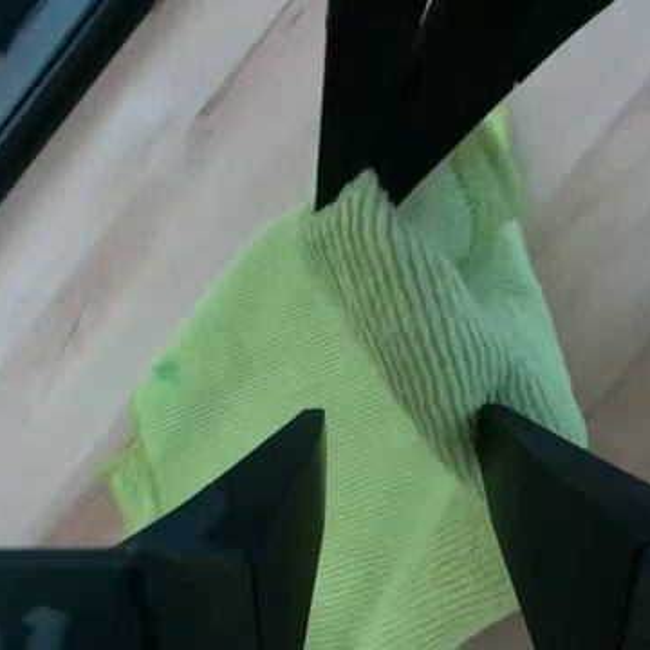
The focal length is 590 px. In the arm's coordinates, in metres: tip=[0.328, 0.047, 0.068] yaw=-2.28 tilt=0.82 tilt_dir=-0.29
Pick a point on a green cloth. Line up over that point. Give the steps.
Green cloth: pixel (372, 318)
Spot straight below the gripper: (399, 432)
Error right in the image ≈ 0.002 m
Error up in the image ≈ 0.016 m
Image right, in the arm's axes = (cos(yaw), sin(yaw)) = (cos(-2.28), sin(-2.28)) = (-0.651, -0.759)
Image up, in the arm's axes = (-sin(yaw), cos(yaw)) = (0.759, -0.651)
Move = error right × image right + error up × image up = 0.002 × (-0.651, -0.759) + 0.016 × (0.759, -0.651) = (0.011, -0.012) m
Goal = tip + move = (0.328, 0.047) + (0.011, -0.012) = (0.339, 0.035) m
Distance to move = √(0.011² + (-0.012)²) = 0.016 m
Lined up before moving (within 0.02 m)? 0.016 < 0.02, so yes
